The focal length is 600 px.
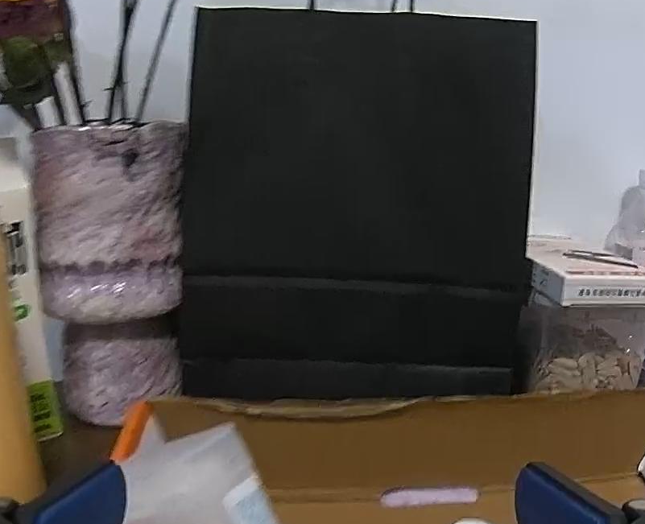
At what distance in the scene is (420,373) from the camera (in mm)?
443

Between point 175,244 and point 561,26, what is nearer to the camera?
point 175,244

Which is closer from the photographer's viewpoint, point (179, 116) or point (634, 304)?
point (634, 304)

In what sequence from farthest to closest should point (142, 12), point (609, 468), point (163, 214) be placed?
1. point (142, 12)
2. point (163, 214)
3. point (609, 468)

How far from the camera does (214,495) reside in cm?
18.9

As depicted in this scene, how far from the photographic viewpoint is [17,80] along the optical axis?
394 mm

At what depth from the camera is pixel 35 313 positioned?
1.343ft

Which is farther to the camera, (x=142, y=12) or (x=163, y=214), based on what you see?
(x=142, y=12)

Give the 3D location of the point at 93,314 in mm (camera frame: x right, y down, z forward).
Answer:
(-169, 36, 418)

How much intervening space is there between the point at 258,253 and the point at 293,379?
0.324 feet

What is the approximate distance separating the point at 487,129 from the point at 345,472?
0.253 metres

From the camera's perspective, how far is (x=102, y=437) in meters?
0.435

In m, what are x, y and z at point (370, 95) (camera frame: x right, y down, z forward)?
(0.034, -0.119, 0.414)

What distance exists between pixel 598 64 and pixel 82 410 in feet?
1.830

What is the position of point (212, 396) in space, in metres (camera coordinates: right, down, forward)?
(-0.085, 0.103, 0.447)

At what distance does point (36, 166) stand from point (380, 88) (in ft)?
0.853

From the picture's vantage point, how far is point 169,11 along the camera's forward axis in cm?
48.4

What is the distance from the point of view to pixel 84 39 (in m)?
0.494

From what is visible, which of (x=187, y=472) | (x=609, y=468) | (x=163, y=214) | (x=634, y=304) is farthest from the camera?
(x=163, y=214)

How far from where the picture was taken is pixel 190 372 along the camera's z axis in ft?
1.463

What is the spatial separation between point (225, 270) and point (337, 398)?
0.128m

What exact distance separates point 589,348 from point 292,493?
264 millimetres

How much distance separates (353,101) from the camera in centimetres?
41.5
